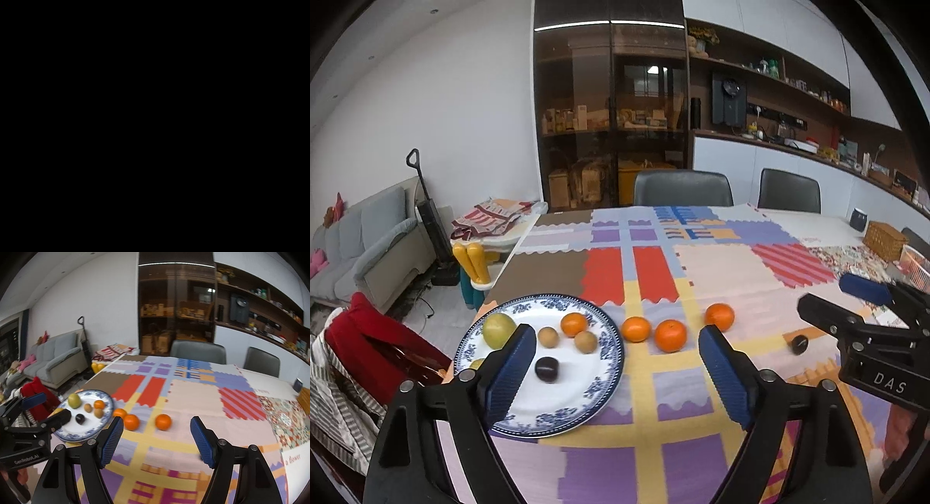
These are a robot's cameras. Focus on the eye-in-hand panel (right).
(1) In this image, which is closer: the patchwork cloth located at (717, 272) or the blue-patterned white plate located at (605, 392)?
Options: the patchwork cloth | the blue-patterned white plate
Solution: the blue-patterned white plate
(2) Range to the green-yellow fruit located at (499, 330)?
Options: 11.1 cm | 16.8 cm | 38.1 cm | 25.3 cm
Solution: 25.3 cm
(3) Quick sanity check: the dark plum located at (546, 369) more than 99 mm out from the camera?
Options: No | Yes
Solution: Yes
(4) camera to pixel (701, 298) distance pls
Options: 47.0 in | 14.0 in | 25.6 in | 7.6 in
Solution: 14.0 in
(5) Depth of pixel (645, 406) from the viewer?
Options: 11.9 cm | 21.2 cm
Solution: 21.2 cm
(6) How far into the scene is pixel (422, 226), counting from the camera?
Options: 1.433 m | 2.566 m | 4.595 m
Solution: 1.433 m
